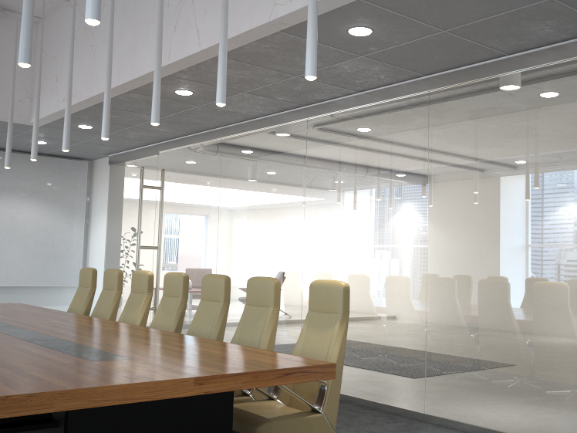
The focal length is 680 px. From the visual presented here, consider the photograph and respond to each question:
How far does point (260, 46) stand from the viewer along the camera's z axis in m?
6.27

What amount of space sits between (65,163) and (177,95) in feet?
20.2

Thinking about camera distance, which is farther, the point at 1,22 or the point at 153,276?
the point at 1,22

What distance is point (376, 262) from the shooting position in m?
7.45

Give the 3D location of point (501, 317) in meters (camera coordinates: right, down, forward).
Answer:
(1.93, 0.92, 6.15)

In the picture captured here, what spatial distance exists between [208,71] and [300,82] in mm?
1003

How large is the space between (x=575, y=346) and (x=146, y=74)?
4999 millimetres

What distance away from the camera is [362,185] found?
7.71m

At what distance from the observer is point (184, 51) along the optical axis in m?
6.68

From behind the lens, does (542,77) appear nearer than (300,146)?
Yes

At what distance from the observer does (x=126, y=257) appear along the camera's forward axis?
12.4m

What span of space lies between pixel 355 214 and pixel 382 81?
1.53 metres

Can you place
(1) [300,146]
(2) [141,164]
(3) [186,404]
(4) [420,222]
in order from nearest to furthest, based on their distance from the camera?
(3) [186,404], (4) [420,222], (1) [300,146], (2) [141,164]

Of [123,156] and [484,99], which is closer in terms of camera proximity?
[484,99]

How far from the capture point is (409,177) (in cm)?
714

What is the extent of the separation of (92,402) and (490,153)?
434cm

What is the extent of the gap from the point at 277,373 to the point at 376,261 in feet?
11.5

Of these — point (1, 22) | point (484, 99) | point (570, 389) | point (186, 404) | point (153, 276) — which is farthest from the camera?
point (1, 22)

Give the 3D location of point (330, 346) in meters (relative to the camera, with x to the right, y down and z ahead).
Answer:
(0.33, 1.00, 5.28)

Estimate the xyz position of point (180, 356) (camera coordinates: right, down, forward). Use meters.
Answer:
(-0.71, 0.93, 4.63)

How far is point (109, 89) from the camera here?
254 inches

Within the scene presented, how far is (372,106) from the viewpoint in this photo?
301 inches

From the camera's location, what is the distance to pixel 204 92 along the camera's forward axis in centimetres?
807
